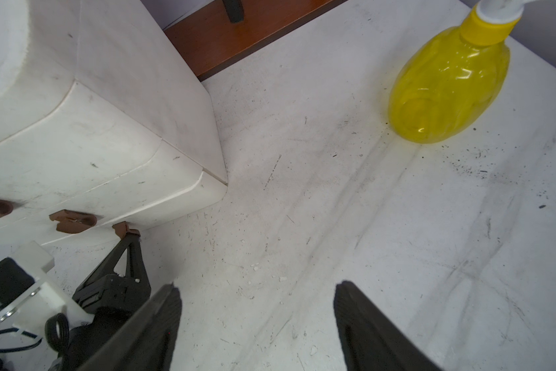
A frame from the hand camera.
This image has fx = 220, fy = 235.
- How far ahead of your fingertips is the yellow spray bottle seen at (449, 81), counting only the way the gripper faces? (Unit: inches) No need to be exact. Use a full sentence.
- In the gripper's forward direction, the gap from the tips to the yellow spray bottle seen at (449, 81) measures 6 inches.
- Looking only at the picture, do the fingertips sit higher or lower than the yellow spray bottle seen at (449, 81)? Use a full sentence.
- The fingertips are lower in the picture.
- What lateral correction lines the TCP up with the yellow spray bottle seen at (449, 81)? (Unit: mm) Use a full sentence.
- To line the gripper up with the yellow spray bottle seen at (449, 81), it needs to move 177 millimeters right.
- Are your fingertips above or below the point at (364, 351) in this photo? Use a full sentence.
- In the photo, the fingertips are above the point at (364, 351).
